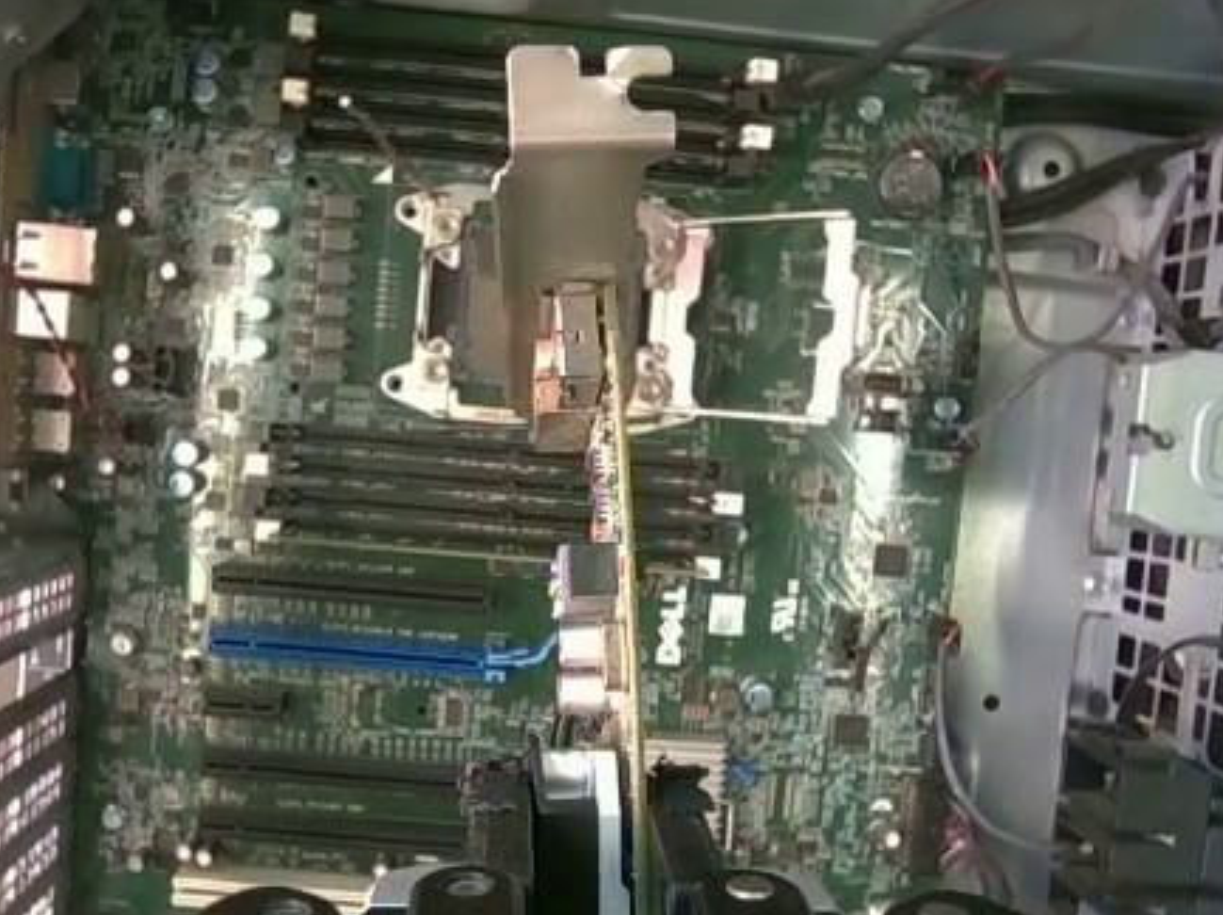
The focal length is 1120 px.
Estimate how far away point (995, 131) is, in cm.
36.4
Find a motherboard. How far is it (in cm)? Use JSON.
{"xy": [331, 521], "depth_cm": 35.9}
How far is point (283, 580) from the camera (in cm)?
36.3
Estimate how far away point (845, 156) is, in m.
0.362
